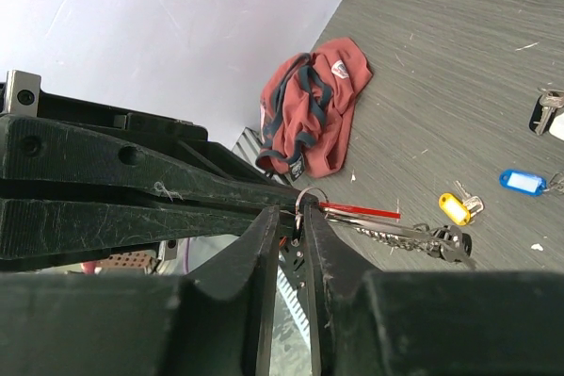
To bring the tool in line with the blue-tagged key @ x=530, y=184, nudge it right.
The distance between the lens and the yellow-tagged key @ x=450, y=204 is 0.451 m.
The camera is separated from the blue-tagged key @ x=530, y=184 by 0.391 m.
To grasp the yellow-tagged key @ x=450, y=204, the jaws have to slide right.
